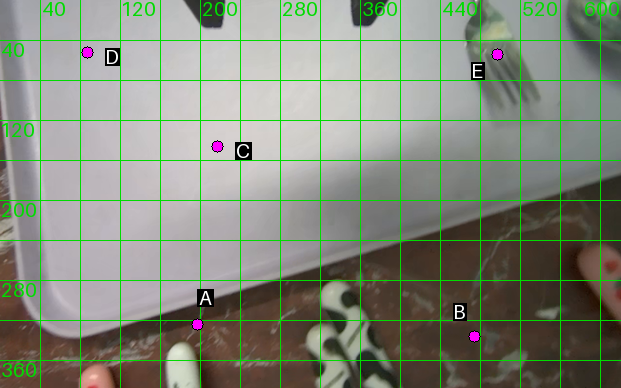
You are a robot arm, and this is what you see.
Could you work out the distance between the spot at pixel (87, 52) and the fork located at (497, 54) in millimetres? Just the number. 231
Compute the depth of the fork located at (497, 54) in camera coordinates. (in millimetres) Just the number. 176
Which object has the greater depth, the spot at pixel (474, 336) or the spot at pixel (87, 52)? spot at pixel (87, 52)
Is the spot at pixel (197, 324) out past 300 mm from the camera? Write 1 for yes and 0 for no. 0
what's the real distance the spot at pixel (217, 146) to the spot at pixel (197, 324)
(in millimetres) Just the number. 88
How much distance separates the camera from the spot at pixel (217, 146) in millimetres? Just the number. 177
